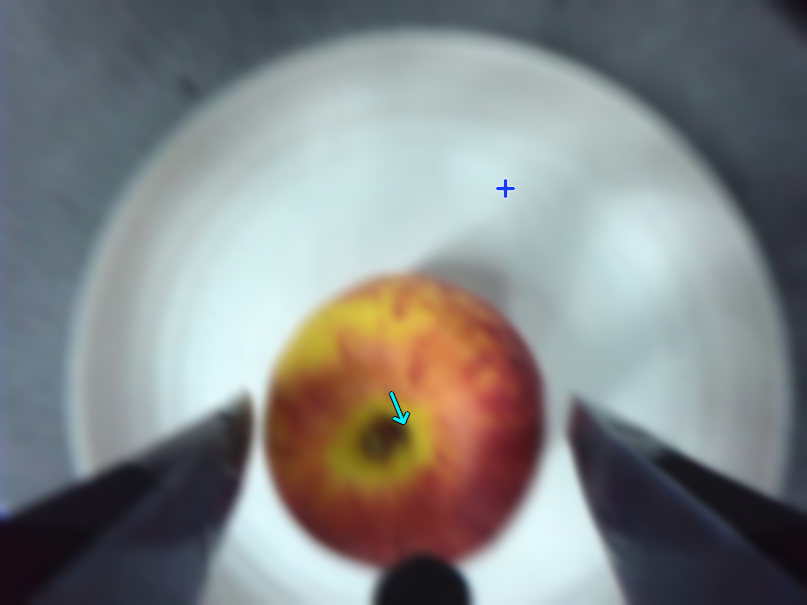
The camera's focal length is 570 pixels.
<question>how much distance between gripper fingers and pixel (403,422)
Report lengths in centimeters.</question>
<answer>1.6 cm</answer>
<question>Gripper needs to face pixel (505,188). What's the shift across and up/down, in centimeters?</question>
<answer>Right by 2.9 cm; up by 4.2 cm</answer>
